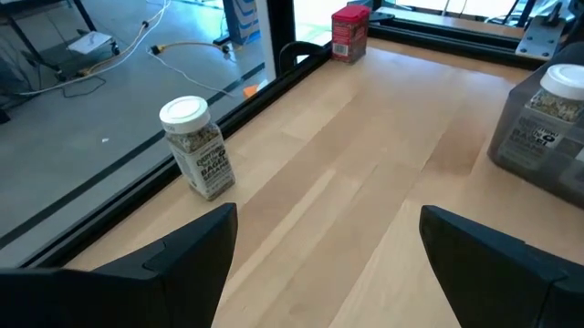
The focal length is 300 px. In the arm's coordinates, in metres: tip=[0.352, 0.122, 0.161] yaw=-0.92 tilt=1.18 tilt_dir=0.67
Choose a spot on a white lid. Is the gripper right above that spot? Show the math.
White lid: at (185, 117)
Spot straight below the gripper: below the picture
Gap right in the picture ≈ -0.111 m
Gap up in the picture ≈ 0.159 m
Picture right, in the arm's axes = (cos(yaw), sin(yaw)) = (cos(-0.92), sin(-0.92)) = (0.606, -0.796)
Picture up, in the arm's axes = (-sin(yaw), cos(yaw)) = (0.796, 0.606)
Move = gap right × picture right + gap up × picture up = -0.111 × (0.606, -0.796) + 0.159 × (0.796, 0.606) = (0.059, 0.185) m
Target = tip + move = (0.352, 0.122) + (0.059, 0.185) = (0.411, 0.307) m
Length of the move = √(0.059² + 0.185²) = 0.194 m
Lined up (within 0.02 m)? 0.194 ≥ 0.02, so no
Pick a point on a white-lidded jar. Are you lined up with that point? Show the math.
White-lidded jar: at (193, 133)
Spot straight below the gripper: below the picture
Gap right in the picture ≈ -0.109 m
Gap up in the picture ≈ 0.157 m
Picture right, in the arm's axes = (cos(yaw), sin(yaw)) = (cos(-0.92), sin(-0.92)) = (0.606, -0.796)
Picture up, in the arm's axes = (-sin(yaw), cos(yaw)) = (0.796, 0.606)
Move = gap right × picture right + gap up × picture up = -0.109 × (0.606, -0.796) + 0.157 × (0.796, 0.606) = (0.059, 0.182) m
Target = tip + move = (0.352, 0.122) + (0.059, 0.182) = (0.411, 0.304) m
Length of the move = √(0.059² + 0.182²) = 0.191 m
Lined up (within 0.02 m)? 0.191 ≥ 0.02, so no
